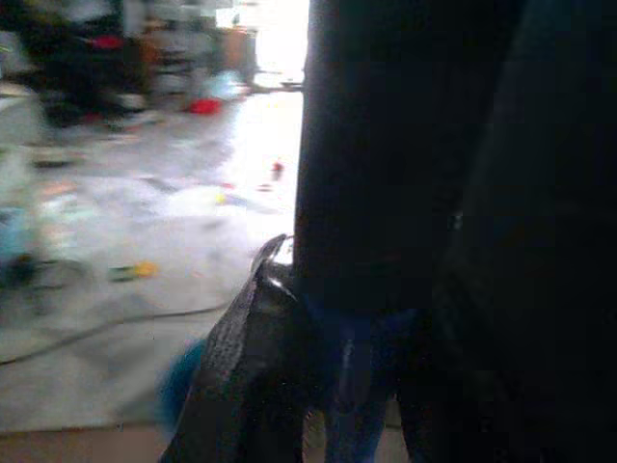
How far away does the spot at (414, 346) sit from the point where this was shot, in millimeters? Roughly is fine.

It's about 69 mm away.

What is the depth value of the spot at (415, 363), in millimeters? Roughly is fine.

That's 69 mm.

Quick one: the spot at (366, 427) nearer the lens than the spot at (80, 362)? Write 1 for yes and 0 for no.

1

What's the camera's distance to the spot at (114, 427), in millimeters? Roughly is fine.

Close to 862 mm.

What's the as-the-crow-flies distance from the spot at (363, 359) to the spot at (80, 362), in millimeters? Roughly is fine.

Approximately 1133 mm.

